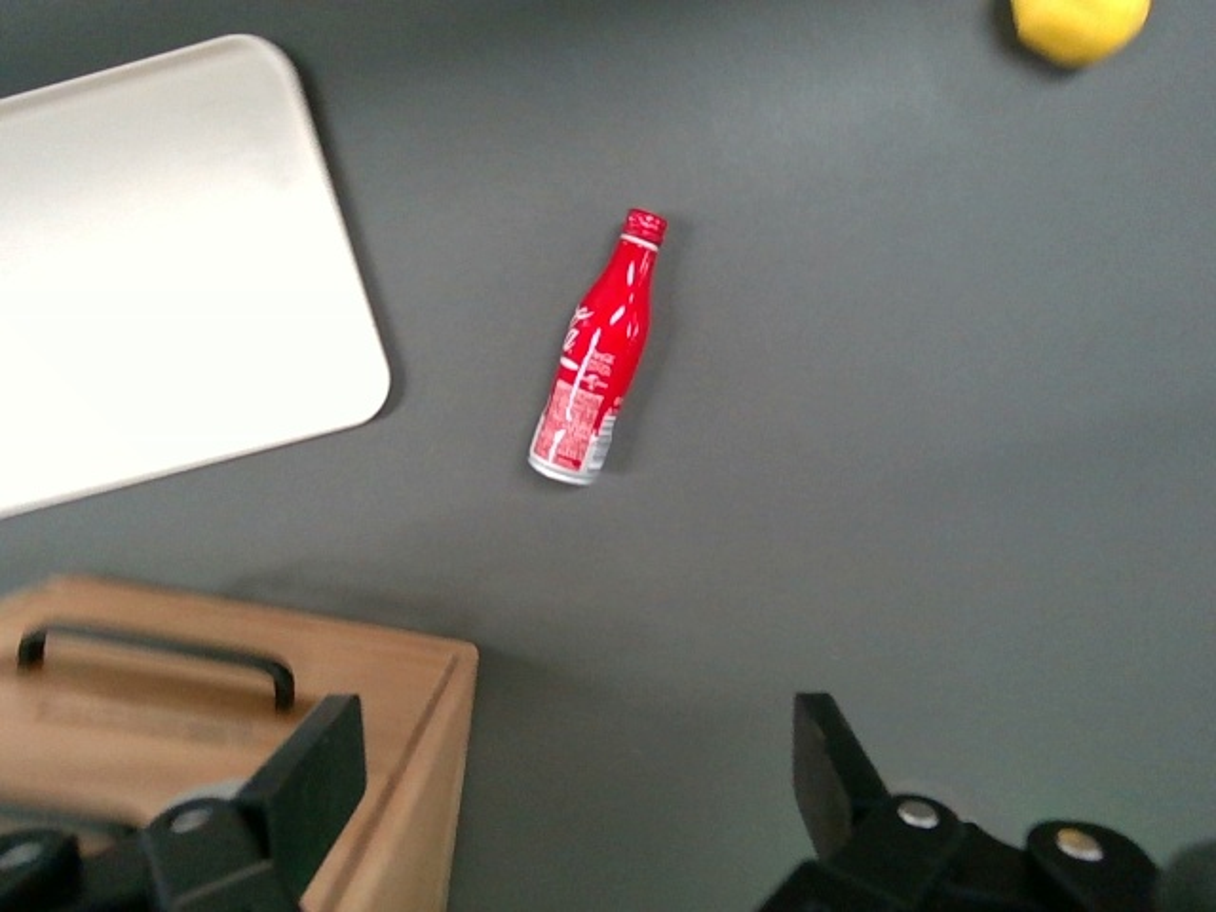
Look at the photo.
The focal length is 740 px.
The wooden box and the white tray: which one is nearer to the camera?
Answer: wooden box
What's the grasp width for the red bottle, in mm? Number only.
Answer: 53
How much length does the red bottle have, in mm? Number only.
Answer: 191
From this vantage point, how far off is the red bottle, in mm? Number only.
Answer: 493
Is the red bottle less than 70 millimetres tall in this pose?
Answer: yes
